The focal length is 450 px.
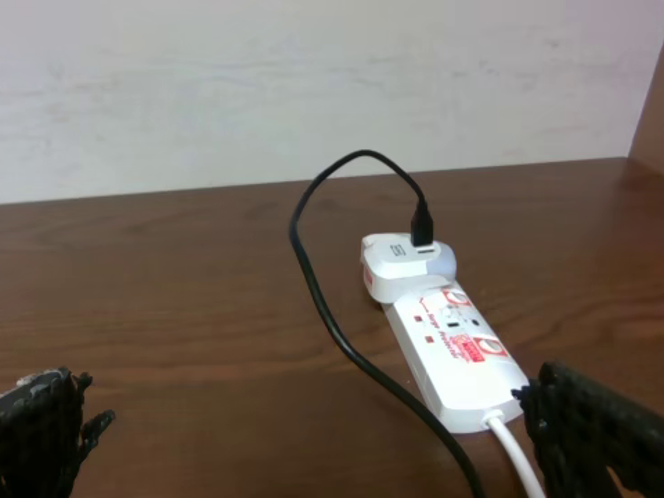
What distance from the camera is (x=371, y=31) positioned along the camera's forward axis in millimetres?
541

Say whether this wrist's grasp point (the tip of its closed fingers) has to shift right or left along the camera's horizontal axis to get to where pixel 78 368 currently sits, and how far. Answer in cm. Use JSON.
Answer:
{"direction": "left", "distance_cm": 18.1}

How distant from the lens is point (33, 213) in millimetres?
545

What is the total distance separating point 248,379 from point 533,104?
540mm

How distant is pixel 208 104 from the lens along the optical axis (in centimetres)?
54.7

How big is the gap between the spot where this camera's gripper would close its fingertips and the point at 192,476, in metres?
0.20

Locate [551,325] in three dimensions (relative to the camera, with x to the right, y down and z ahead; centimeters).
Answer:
(17.0, 6.0, 36.4)

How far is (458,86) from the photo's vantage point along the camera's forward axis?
59.6 centimetres

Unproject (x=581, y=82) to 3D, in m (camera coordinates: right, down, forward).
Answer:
(0.333, -0.224, 0.624)

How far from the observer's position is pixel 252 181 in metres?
0.61

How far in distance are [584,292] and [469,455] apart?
21.2 centimetres

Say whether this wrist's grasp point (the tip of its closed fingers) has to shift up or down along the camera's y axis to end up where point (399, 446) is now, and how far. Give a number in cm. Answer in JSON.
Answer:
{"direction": "down", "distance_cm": 8.2}

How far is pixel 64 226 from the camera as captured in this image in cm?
51.5

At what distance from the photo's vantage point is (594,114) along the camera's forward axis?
0.65 metres

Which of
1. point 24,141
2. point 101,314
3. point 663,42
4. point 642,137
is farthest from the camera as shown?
point 642,137

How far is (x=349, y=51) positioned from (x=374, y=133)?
0.360 ft

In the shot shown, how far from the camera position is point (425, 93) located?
1.944 feet

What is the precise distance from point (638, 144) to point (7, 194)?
2.874 feet

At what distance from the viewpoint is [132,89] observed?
0.52 m

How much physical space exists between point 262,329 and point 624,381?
256mm

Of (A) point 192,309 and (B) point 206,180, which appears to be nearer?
(A) point 192,309

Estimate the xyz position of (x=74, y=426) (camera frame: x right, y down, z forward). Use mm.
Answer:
(-53, 37, 88)

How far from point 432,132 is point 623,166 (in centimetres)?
27.0

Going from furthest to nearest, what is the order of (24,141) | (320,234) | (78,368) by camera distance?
(24,141)
(320,234)
(78,368)

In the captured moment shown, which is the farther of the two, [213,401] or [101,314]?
[101,314]

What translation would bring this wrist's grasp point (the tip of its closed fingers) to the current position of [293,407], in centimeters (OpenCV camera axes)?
(-1.7, 6.9, 19.7)

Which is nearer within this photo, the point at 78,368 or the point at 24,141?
the point at 78,368
